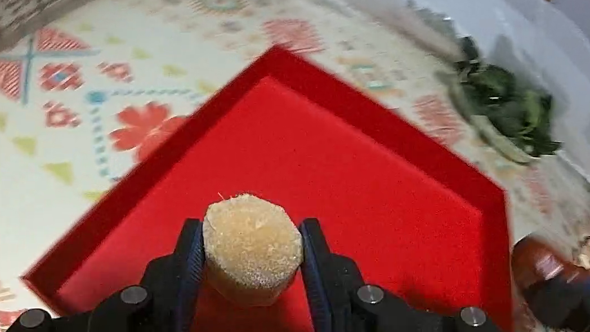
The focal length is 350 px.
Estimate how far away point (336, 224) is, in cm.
20.0
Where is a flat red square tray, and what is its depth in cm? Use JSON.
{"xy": [366, 163], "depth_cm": 24.7}
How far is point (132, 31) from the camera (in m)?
0.28
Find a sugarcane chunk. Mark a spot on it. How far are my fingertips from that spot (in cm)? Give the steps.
Where the fingertips would meet: at (251, 227), depth ~ 13.1 cm
Sugarcane chunk: at (252, 251), depth ~ 10.0 cm
Forward = object depth - fingertip depth = 10.0 - 13.1 = -3.1 cm
Right of the fingertips ~ 0.0 cm
Down from the fingertips ~ -0.1 cm
Total distance = sqrt(forward**2 + right**2 + down**2) = sqrt((-3.1)**2 + 0.0**2 + (-0.1)**2) = 3.1 cm
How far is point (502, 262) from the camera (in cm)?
18.7
